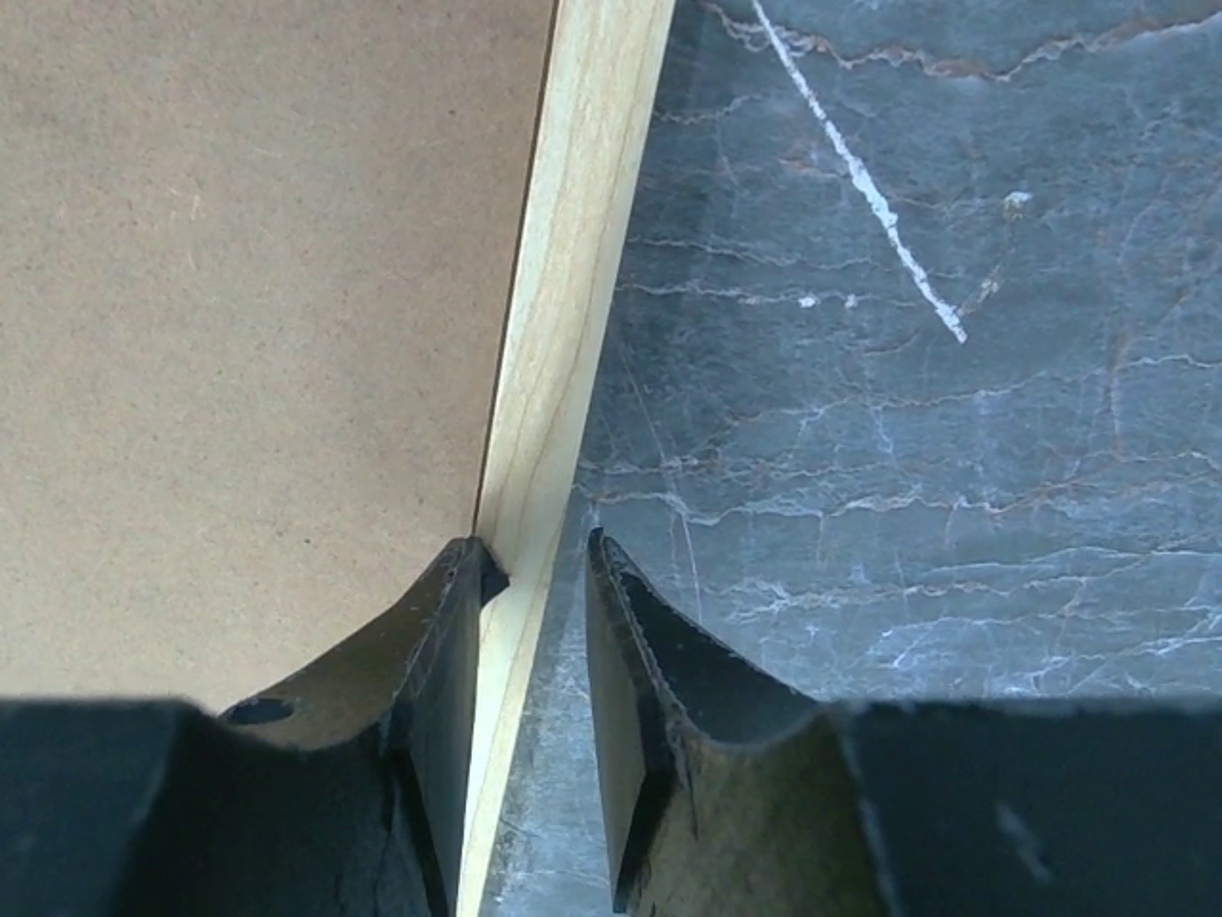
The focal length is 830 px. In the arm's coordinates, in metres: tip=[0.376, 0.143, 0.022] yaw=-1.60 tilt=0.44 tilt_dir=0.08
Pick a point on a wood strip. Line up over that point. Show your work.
Wood strip: pixel (610, 37)
Going straight down, the gripper lands at: (535, 534)
Error right in the picture: about 0.011 m
Error up in the picture: about 0.083 m
Picture right, in the arm's axes = (cos(yaw), sin(yaw)) = (cos(-1.60), sin(-1.60)) = (-0.029, -1.000)
Picture up, in the arm's axes = (-sin(yaw), cos(yaw)) = (1.000, -0.029)
Move = error right * picture right + error up * picture up = 0.011 * (-0.029, -1.000) + 0.083 * (1.000, -0.029) = (0.083, -0.013) m
Goal = tip + move = (0.376, 0.143) + (0.083, -0.013) = (0.459, 0.130) m
Length of the move = sqrt(0.083^2 + (-0.013)^2) = 0.084 m
Lined up already (within 0.02 m)? 0.084 >= 0.02, so no
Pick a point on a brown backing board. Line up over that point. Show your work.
Brown backing board: pixel (126, 224)
Going straight down, the gripper lands at: (535, 534)
Error right in the picture: about -0.069 m
Error up in the picture: about 0.056 m
Picture right, in the arm's axes = (cos(yaw), sin(yaw)) = (cos(-1.60), sin(-1.60)) = (-0.029, -1.000)
Picture up, in the arm's axes = (-sin(yaw), cos(yaw)) = (1.000, -0.029)
Move = error right * picture right + error up * picture up = -0.069 * (-0.029, -1.000) + 0.056 * (1.000, -0.029) = (0.058, 0.067) m
Goal = tip + move = (0.376, 0.143) + (0.058, 0.067) = (0.434, 0.210) m
Length of the move = sqrt(0.058^2 + 0.067^2) = 0.089 m
Lined up already (within 0.02 m)? 0.089 >= 0.02, so no
